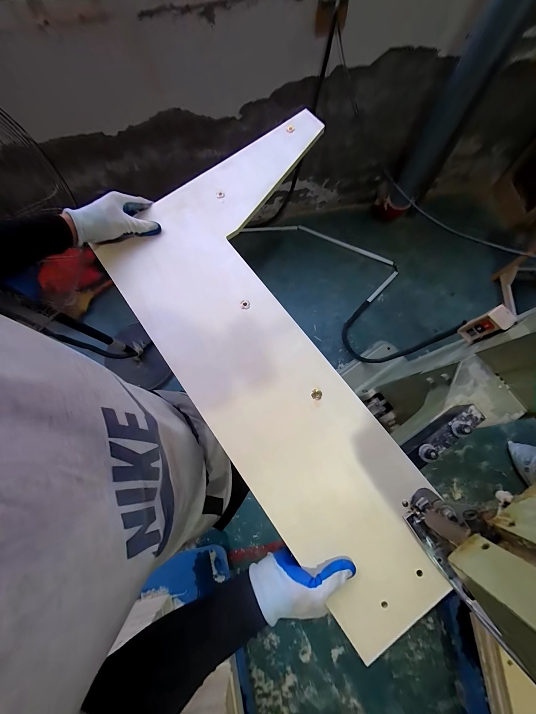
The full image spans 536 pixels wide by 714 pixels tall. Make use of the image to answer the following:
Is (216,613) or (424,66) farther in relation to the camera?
(424,66)

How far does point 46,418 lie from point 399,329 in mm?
1617

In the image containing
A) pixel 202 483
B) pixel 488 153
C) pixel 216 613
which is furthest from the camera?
pixel 488 153

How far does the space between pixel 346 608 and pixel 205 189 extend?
0.744 meters

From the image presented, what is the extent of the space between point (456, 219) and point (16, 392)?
6.978ft

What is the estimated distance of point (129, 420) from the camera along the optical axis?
0.279 metres

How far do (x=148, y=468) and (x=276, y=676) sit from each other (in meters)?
1.532

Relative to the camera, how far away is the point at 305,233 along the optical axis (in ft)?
5.194

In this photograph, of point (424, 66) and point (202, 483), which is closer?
point (202, 483)

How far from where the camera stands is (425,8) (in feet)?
2.936

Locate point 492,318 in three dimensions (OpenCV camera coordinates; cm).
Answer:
(50.9, -8.8, 58.8)

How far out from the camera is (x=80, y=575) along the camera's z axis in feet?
0.617

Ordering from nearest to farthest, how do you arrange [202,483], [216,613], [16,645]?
[16,645] → [216,613] → [202,483]

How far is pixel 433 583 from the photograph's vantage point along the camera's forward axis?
0.351m

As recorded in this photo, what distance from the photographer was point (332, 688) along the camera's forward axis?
1.108m

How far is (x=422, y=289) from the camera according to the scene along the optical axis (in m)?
1.624

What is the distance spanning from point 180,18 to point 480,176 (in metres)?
1.615

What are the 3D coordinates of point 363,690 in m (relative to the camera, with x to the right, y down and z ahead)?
(0.409, 1.430, 1.110)

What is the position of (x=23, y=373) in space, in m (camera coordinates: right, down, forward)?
(-0.201, 0.014, 0.212)

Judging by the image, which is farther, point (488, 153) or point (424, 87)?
point (488, 153)

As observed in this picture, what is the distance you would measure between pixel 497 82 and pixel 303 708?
2.803m

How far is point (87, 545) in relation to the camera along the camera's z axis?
0.199 metres

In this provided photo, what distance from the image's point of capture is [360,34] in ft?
2.924
